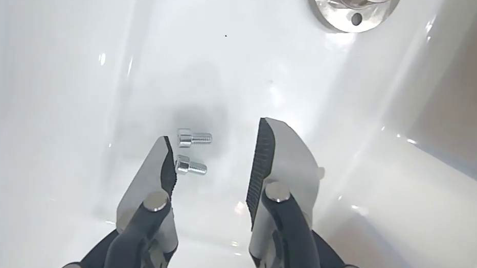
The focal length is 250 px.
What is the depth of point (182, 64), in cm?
15.4
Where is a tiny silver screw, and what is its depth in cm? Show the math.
Position in the image: (187, 138)
Opposite edges: (178, 138), (211, 138)
Span in the image = 211 - 178 = 33 px
Physical span ~ 2.2 cm
Distance = focal length * physical span / span in the image = 250 * 2.2 / 33 = 16.7 cm
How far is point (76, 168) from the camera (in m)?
0.166
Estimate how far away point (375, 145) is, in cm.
15.9
